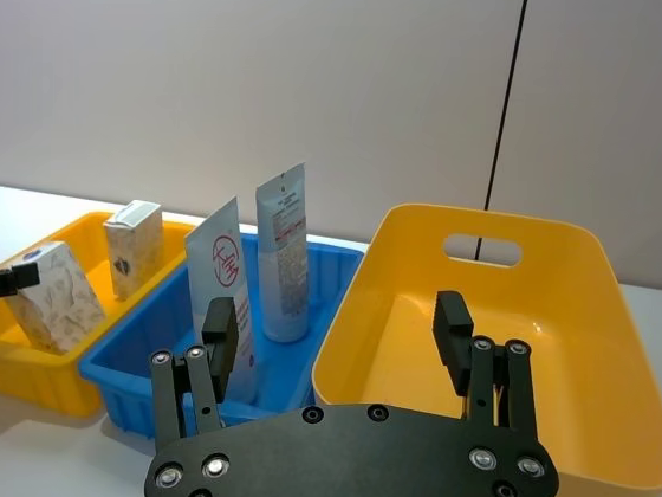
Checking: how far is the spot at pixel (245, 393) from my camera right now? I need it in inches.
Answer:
about 15 inches
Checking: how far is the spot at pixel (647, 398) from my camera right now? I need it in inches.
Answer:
about 9 inches
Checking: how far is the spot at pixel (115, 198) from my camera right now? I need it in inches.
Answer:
about 29 inches
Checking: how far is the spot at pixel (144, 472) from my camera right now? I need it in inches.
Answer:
about 13 inches
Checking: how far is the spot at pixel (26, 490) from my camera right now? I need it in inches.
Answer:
about 13 inches
